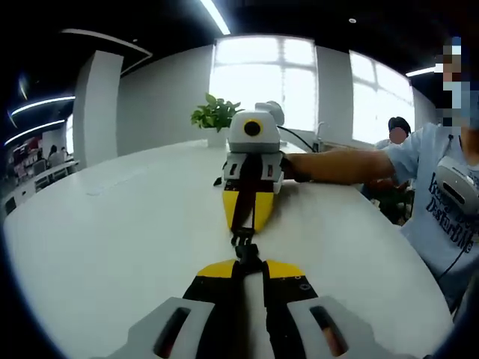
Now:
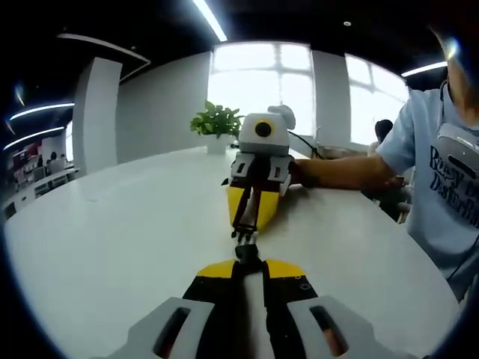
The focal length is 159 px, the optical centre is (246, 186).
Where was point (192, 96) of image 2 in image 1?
[194, 89]
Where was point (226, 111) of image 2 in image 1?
[227, 104]
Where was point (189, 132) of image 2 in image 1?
[190, 125]
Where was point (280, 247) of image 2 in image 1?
[275, 245]
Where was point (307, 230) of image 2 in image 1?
[304, 228]
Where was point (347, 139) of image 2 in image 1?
[349, 136]
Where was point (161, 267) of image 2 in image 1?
[157, 262]
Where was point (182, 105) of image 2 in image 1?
[183, 98]
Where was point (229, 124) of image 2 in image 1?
[230, 118]
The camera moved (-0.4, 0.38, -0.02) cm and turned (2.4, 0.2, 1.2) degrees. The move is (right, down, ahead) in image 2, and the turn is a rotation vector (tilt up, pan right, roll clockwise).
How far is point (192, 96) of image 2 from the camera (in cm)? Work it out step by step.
Same point in image 1: (194, 89)
Lens distortion: too large to triangulate
Estimated depth ≈ 213.9 cm
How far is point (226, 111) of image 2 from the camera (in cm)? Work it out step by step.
Same point in image 1: (227, 104)
Lens distortion: too large to triangulate
Estimated depth ≈ 95.1 cm
